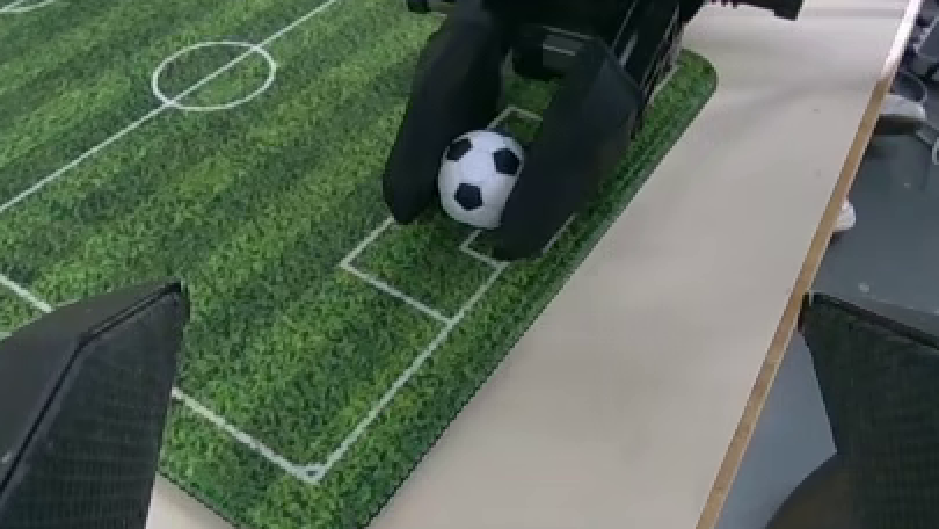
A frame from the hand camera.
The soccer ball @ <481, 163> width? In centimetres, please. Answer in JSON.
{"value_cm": 1.6}
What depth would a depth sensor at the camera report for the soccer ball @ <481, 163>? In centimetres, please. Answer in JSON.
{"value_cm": 20.4}
